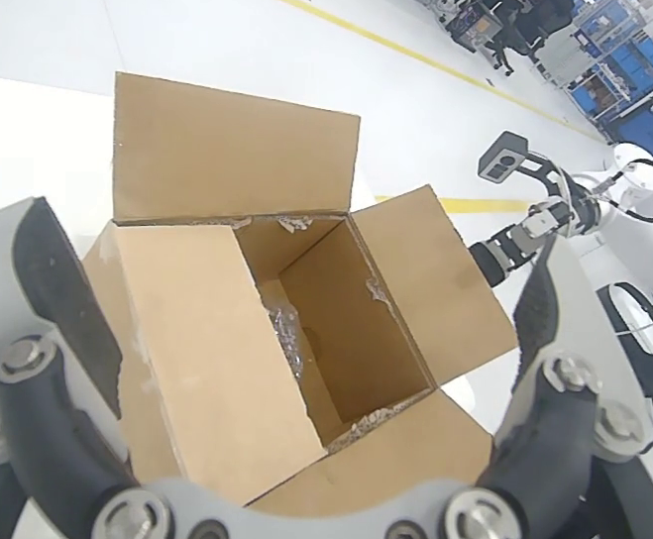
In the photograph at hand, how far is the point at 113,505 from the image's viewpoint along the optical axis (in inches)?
2.51

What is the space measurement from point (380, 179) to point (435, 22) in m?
3.502

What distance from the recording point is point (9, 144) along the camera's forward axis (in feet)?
1.708

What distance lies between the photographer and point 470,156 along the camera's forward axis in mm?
3586

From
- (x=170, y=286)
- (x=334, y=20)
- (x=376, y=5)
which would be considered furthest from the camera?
(x=376, y=5)

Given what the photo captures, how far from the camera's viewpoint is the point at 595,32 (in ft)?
22.087

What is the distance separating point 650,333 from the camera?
301.9 centimetres

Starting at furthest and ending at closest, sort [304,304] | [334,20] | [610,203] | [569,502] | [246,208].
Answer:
1. [334,20]
2. [304,304]
3. [610,203]
4. [246,208]
5. [569,502]

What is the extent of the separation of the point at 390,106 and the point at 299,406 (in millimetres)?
2912

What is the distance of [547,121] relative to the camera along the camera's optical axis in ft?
19.654

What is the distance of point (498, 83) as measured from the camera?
5.485 m

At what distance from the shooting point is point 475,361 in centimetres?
55.5

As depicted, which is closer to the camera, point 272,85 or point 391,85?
point 272,85

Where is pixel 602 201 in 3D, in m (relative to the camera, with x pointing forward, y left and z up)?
(0.560, -0.332, 0.081)

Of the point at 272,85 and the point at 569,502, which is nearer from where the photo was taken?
the point at 569,502

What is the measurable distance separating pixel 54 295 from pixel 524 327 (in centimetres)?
10.1

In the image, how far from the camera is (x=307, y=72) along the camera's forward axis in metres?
2.508

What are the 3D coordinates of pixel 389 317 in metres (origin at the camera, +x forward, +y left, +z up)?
(0.570, -0.074, -0.055)

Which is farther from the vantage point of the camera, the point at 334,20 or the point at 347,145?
the point at 334,20

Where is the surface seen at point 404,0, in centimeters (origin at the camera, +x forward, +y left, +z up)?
(462.6, -81.6, 277.9)

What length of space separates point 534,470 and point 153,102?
0.384 meters

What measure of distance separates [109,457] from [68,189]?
0.555 metres

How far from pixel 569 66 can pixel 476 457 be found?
8316mm
